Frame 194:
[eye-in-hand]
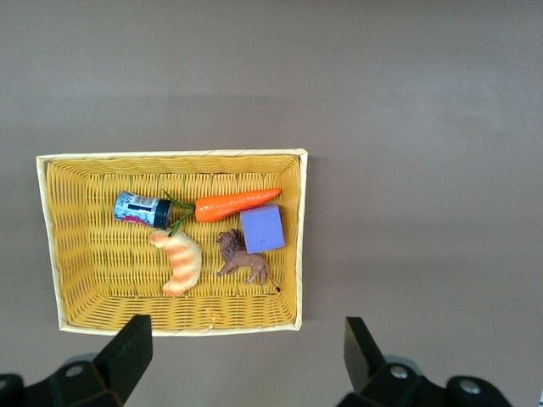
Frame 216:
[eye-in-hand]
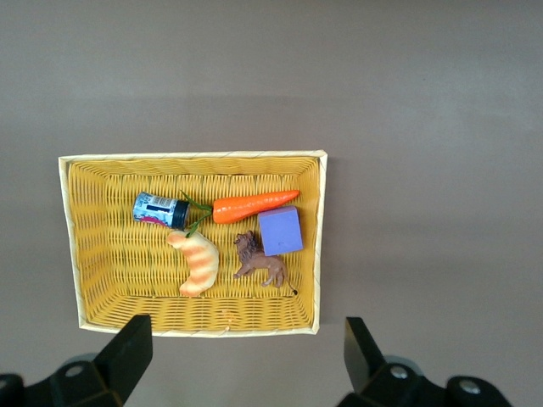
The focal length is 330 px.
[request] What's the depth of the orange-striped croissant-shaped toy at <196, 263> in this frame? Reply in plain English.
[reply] It's about 0.526 metres away.
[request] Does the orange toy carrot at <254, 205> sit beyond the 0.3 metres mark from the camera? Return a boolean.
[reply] True
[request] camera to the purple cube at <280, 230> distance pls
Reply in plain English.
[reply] The purple cube at <280, 230> sits about 0.496 metres away.
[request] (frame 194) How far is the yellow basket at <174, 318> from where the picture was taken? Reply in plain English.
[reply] Depth: 0.543 metres.
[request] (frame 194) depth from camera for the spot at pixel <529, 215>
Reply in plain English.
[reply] Roughly 0.587 metres.
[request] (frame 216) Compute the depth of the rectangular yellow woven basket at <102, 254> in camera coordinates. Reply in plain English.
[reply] Its depth is about 0.554 metres.
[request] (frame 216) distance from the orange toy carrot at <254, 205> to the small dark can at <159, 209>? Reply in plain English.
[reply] Straight line: 0.147 metres.
